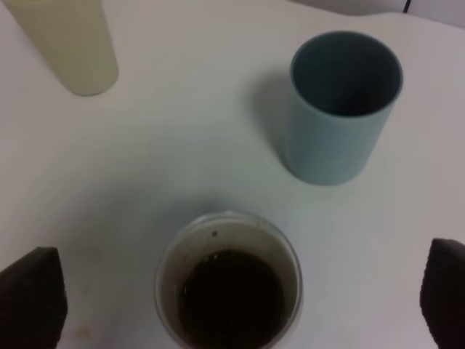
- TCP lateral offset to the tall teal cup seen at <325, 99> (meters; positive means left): -0.07
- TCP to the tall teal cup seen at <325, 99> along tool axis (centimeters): 22
